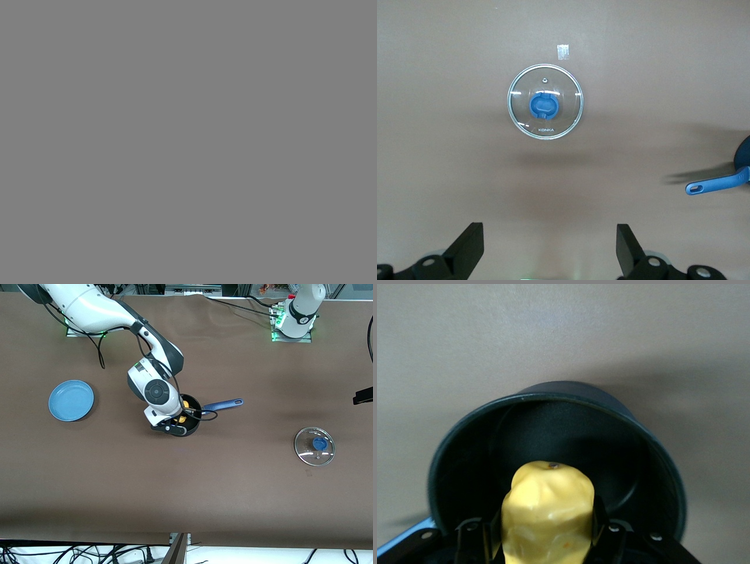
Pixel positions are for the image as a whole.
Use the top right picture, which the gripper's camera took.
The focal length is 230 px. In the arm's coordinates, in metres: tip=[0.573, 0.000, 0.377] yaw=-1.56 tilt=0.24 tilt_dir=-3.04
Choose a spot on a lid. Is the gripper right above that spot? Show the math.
Lid: at (545, 110)
Where the gripper would land: (556, 116)
Error right in the image ≈ -0.024 m
Error up in the image ≈ 0.020 m
Image right, in the arm's axes = (cos(yaw), sin(yaw)) = (cos(-1.56), sin(-1.56)) = (0.011, -1.000)
Image up, in the arm's axes = (-sin(yaw), cos(yaw)) = (1.000, 0.011)
Move = error right · image right + error up · image up = -0.024 · (0.011, -1.000) + 0.020 · (1.000, 0.011) = (0.020, 0.024) m
Target = tip + move = (0.573, 0.000) + (0.020, 0.024) = (0.593, 0.024) m
Length of the move = √(0.020² + 0.024²) = 0.031 m
Lined up (within 0.02 m)? 0.031 ≥ 0.02, so no
